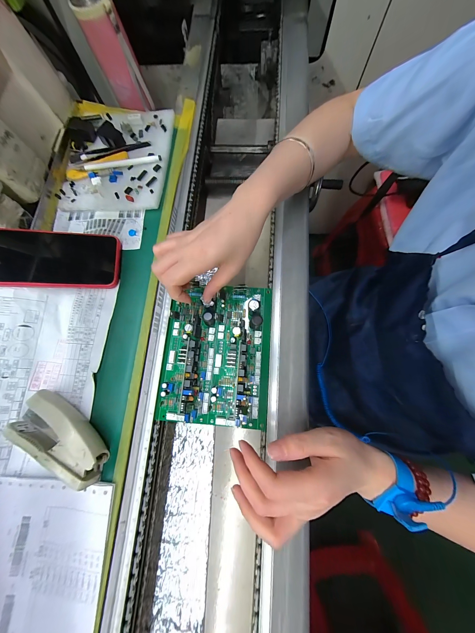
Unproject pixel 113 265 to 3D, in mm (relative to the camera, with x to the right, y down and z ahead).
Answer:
(-176, -72, 311)

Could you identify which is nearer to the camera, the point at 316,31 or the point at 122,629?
the point at 122,629

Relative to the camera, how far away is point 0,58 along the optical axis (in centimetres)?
33.4

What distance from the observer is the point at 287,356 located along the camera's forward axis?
26.8 cm

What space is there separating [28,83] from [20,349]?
460mm

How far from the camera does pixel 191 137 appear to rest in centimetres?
36.4

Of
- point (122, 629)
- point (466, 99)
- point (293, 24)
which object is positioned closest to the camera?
point (466, 99)

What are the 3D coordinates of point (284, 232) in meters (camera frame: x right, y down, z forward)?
(0.066, -0.118, 0.308)

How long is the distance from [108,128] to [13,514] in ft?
1.692

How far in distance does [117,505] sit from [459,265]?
0.425 metres

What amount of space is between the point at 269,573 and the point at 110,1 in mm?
774

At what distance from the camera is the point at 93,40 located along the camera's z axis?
369mm

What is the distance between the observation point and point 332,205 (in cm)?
85.5

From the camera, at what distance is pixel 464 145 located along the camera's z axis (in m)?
0.187

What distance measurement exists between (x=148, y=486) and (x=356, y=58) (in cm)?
88.2

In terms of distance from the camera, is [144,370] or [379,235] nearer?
[144,370]

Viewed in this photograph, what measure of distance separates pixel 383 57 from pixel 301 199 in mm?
533

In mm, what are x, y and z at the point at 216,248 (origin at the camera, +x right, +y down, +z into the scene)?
(-21, -66, 213)

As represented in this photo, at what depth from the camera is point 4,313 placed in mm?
272

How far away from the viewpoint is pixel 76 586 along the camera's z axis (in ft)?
0.715

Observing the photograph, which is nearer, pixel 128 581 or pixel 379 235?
pixel 128 581

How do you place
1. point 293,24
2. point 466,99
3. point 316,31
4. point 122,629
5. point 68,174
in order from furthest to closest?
point 316,31 > point 293,24 > point 68,174 > point 122,629 > point 466,99

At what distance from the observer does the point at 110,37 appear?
0.360m
